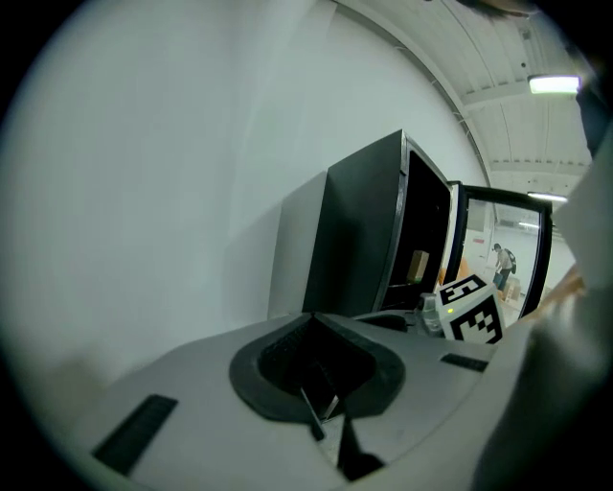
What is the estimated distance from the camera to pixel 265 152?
0.412m

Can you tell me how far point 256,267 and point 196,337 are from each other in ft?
1.238

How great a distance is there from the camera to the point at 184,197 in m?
0.338

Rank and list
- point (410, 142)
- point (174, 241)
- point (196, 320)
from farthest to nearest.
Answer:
1. point (196, 320)
2. point (174, 241)
3. point (410, 142)

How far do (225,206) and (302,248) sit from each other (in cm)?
32.6

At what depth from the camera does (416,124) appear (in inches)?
29.61

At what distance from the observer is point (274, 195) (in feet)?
1.467

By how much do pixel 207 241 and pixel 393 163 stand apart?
1.778 feet

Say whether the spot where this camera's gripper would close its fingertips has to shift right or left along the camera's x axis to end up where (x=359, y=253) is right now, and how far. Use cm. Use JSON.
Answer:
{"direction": "right", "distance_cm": 12.0}

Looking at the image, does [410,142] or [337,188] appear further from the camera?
[337,188]

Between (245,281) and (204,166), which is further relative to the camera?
(245,281)

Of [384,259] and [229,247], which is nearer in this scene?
[384,259]

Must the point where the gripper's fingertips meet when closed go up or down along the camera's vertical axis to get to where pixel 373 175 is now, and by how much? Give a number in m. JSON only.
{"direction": "up", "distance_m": 0.228}

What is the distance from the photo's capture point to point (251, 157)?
0.398 meters

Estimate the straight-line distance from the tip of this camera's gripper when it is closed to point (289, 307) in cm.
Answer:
56.7

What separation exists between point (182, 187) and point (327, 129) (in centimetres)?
59.8

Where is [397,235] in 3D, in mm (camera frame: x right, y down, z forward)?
(188, -15, 281)

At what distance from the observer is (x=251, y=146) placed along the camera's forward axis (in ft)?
1.280

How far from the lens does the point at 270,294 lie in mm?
570

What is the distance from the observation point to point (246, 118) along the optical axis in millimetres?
361

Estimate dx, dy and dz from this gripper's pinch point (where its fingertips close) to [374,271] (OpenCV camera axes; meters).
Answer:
(0.138, 0.013, 0.199)

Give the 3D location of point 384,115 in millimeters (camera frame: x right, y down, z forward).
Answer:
(444, -755, 638)

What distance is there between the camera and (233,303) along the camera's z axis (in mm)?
449

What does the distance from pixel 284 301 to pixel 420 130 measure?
1469 millimetres

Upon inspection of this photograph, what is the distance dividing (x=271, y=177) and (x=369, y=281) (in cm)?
41.3

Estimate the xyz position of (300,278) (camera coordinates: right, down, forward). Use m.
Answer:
(-0.040, 0.155, 0.611)

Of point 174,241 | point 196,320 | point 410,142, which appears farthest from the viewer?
point 196,320
